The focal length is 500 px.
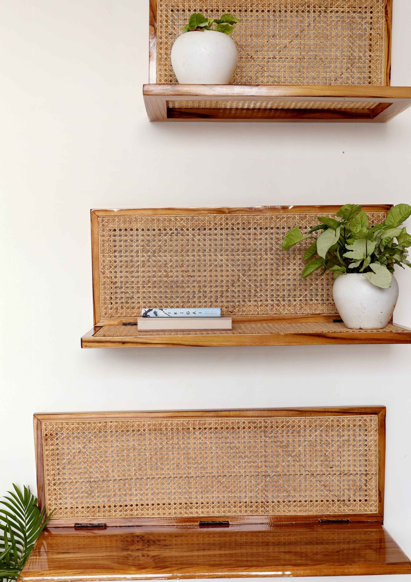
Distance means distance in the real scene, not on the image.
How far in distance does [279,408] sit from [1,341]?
77cm

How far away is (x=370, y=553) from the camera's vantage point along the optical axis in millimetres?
1204

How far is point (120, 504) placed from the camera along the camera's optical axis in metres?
1.35

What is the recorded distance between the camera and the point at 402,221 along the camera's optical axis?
1.16 metres

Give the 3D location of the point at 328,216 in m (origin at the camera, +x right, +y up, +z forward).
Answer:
(0.33, 0.20, 1.33)

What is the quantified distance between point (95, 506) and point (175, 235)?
76 cm

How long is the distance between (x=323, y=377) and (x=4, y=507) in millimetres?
941

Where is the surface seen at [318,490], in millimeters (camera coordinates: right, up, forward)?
(309, -543, 1348)

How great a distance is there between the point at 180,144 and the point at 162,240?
0.87ft

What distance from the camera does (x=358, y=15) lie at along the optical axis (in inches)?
50.8

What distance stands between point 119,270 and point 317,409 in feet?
2.14

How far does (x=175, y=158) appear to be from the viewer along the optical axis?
133cm

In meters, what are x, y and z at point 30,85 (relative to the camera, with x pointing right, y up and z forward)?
(-0.47, 0.55, 1.32)

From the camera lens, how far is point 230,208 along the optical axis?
131 cm

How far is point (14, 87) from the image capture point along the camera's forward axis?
51.8 inches

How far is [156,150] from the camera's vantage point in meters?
1.33

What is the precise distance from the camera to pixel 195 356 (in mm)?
1354

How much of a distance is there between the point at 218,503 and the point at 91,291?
674 millimetres
